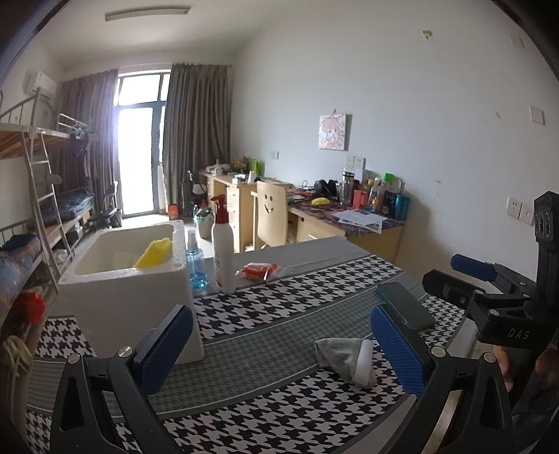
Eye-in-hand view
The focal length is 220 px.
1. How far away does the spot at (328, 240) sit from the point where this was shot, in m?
roughly 0.737m
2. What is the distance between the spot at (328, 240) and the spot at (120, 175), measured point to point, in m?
roughly 3.649m
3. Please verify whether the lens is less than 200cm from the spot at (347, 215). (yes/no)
yes
